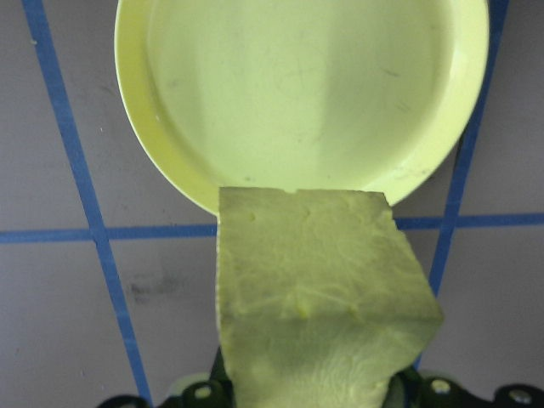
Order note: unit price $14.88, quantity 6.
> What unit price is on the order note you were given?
$14.88
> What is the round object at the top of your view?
It's a pale yellow-green plate.
> From where this photo was taken, how far away is pixel (233, 247)? Reply in plain English.
The z-distance from the camera to pixel (233, 247) is 4.7 in.
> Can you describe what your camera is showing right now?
I see a pale yellow-green plate on a grey surface marked with blue lines, with a yellowish, sponge-like piece in front of it at my gripper.
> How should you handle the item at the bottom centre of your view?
Grip it gently but securely.
> How much further from the lens than the yellow plate at (297, 85) is pixel (127, 376)? Reply in plain English.
How much farther pixel (127, 376) is than the yellow plate at (297, 85) from the camera: 4.5 in.
